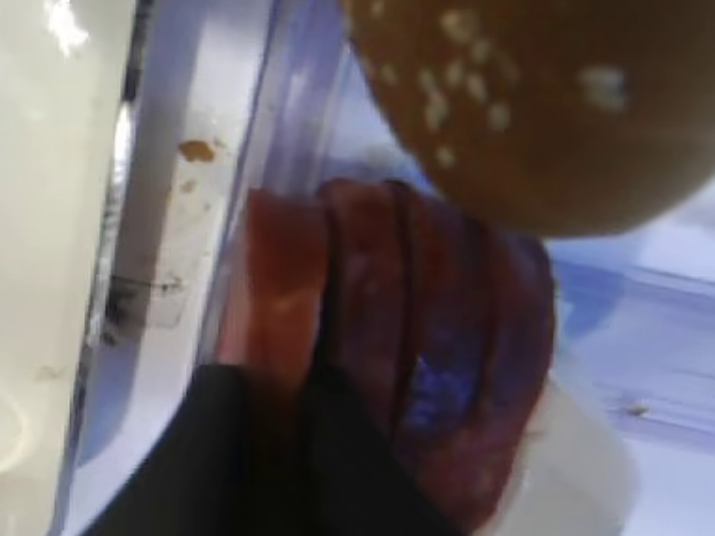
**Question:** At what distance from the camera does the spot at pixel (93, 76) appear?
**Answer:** 6.4 inches.

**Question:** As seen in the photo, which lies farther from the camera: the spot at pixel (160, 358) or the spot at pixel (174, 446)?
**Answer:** The spot at pixel (160, 358).

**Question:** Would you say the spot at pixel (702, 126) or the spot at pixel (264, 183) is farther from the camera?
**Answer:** The spot at pixel (264, 183).

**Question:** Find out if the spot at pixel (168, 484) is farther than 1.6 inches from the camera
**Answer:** Yes.

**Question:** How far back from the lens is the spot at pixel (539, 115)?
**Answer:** 3.1 inches.

